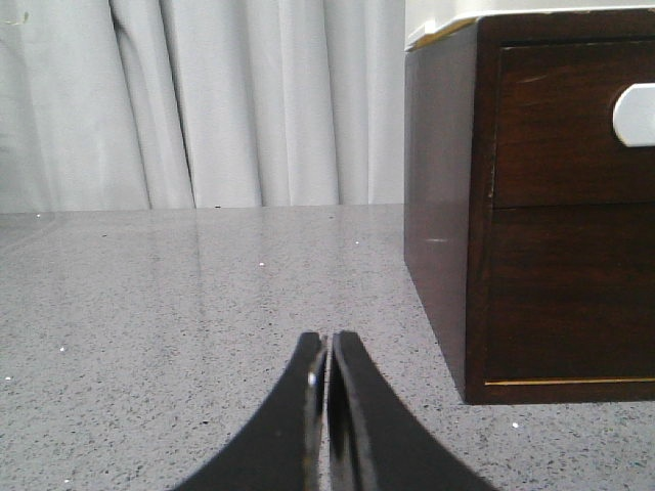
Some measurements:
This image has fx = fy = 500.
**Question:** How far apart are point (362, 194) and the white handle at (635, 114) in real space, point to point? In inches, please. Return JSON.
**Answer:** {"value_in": 21.5}

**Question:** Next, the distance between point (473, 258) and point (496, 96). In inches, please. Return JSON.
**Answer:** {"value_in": 3.3}

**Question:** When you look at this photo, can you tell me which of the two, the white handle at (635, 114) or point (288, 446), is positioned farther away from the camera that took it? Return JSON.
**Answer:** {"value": "white handle at (635, 114)"}

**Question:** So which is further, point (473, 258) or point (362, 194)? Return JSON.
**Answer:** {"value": "point (362, 194)"}

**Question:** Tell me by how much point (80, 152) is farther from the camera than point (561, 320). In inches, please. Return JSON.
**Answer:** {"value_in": 19.6}

